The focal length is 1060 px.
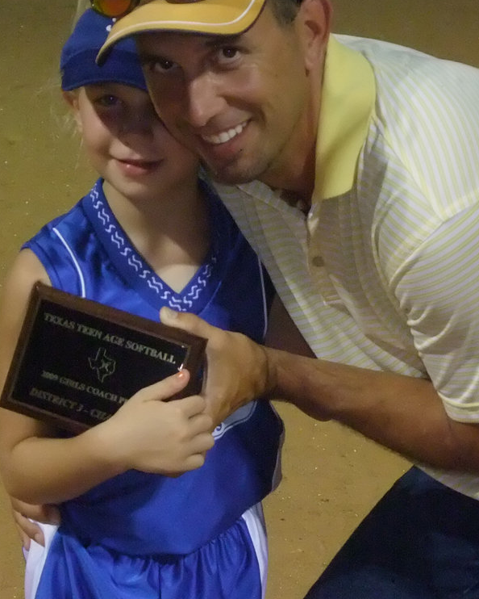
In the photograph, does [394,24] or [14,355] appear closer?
[14,355]

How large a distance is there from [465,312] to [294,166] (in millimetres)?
318

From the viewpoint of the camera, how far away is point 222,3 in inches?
51.0

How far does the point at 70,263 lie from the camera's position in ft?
4.54

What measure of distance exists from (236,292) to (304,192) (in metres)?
0.18

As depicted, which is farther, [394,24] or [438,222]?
[394,24]

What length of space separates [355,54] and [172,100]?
0.25 metres

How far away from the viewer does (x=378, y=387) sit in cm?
144

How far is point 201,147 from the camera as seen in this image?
53.3 inches

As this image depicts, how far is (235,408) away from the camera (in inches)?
52.4

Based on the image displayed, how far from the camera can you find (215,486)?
1.45 m

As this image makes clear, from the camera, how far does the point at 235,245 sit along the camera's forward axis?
1.53m

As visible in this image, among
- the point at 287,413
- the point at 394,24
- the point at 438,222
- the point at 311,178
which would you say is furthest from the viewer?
the point at 394,24

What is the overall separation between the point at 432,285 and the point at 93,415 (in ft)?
1.44

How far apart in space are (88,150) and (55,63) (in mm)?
2849

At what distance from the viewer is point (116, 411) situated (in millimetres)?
1294

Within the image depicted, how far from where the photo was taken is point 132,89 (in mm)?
1362

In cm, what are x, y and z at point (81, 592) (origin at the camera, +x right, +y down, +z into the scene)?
(-22, 40, 145)

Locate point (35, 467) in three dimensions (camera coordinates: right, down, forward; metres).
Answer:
(-0.26, 0.21, 1.35)

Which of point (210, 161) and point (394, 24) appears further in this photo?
point (394, 24)

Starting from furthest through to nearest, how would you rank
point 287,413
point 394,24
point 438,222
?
point 394,24 > point 287,413 > point 438,222

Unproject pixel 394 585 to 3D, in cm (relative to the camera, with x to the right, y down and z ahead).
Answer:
(24, 44, 162)

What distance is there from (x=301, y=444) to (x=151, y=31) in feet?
5.07
